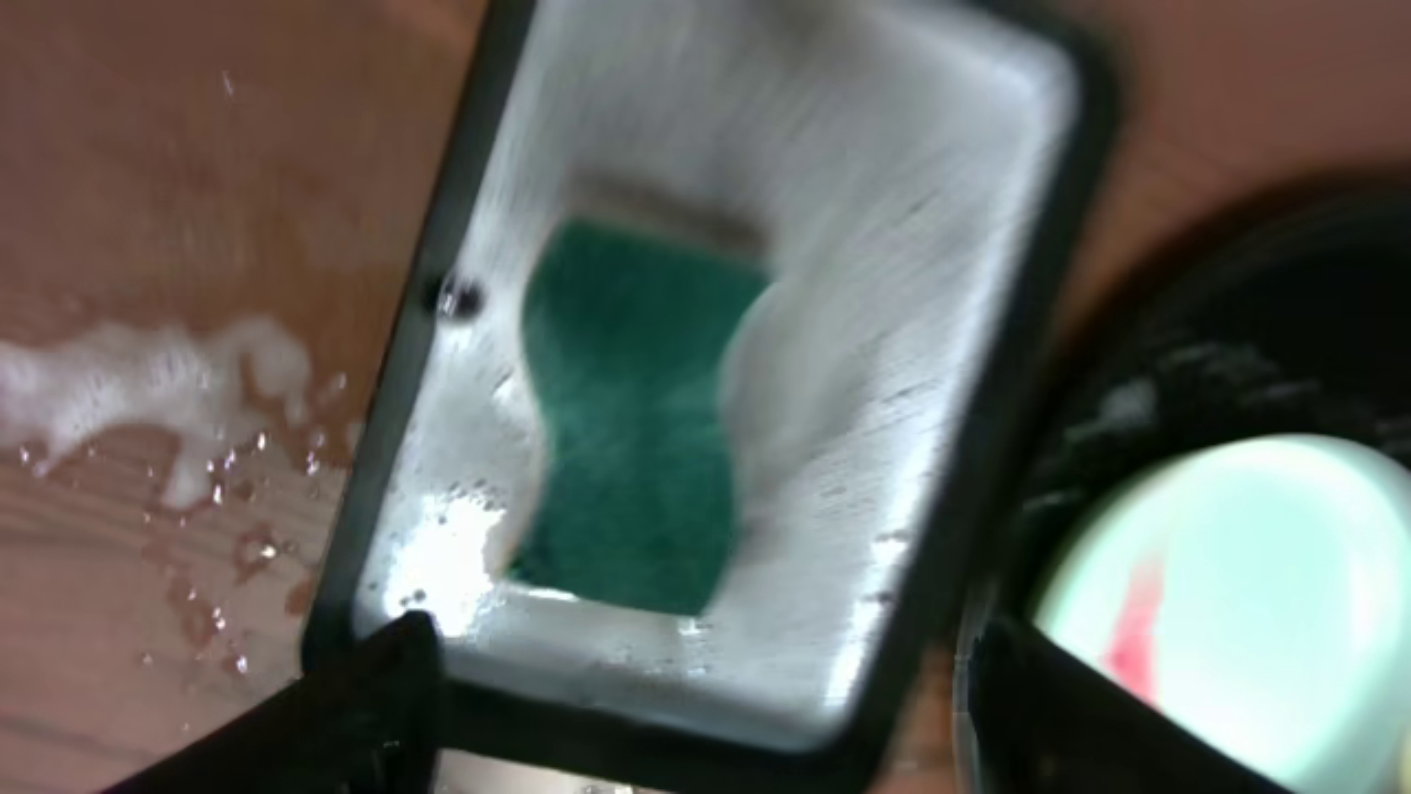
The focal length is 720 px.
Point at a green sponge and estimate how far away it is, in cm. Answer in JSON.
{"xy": [640, 301], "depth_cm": 21.7}
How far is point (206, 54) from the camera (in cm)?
21.2
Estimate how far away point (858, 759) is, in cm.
25.0
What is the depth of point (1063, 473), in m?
0.27
